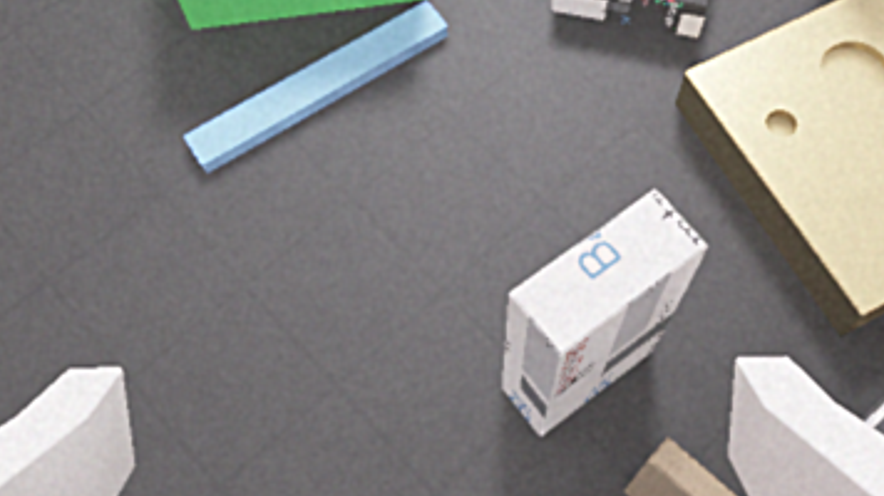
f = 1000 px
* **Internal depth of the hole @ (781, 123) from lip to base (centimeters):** 0.5
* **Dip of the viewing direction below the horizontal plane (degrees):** 67
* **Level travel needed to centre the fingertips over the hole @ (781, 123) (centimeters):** 18.9
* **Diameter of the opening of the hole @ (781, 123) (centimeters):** 1.2
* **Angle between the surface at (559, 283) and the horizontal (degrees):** 0
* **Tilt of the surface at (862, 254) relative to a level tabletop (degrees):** 0
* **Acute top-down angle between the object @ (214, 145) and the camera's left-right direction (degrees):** 34
